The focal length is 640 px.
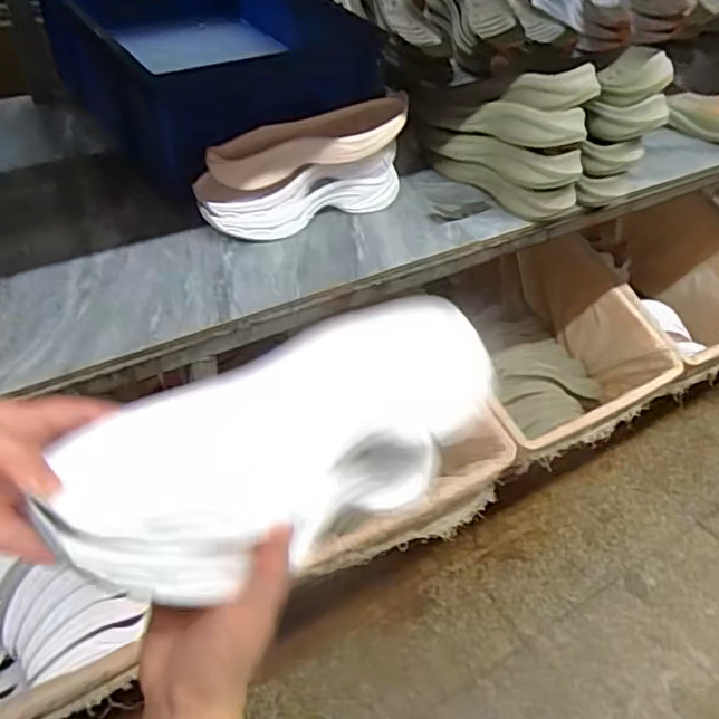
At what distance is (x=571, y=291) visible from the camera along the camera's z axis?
166.5 centimetres

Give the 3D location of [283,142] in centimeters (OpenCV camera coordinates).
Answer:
(-9.6, -27.1, 80.6)

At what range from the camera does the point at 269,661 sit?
1374mm

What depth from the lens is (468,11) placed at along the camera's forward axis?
1330mm

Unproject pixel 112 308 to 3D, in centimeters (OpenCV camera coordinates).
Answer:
(-27.9, -5.7, 72.8)

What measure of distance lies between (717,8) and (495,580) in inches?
58.15

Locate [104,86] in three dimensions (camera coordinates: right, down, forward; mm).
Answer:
(-338, -361, 854)

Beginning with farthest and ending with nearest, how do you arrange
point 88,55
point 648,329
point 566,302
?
point 566,302
point 648,329
point 88,55

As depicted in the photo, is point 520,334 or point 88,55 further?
point 520,334

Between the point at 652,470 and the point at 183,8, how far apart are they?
5.375 ft

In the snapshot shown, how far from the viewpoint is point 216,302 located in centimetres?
73.8

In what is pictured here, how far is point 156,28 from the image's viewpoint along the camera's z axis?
1.214 m

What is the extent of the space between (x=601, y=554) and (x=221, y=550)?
4.953 feet

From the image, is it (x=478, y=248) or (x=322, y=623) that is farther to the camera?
(x=322, y=623)

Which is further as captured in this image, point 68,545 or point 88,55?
point 88,55

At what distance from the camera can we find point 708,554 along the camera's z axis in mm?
1662

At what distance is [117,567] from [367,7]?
1.228m

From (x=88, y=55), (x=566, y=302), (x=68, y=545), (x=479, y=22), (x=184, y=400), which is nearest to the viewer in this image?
(x=68, y=545)

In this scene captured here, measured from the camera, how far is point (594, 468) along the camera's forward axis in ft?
5.935

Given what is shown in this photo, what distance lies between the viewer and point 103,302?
735mm

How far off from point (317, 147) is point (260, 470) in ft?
1.775

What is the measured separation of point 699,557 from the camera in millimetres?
1654

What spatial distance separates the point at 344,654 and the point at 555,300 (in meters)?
1.000
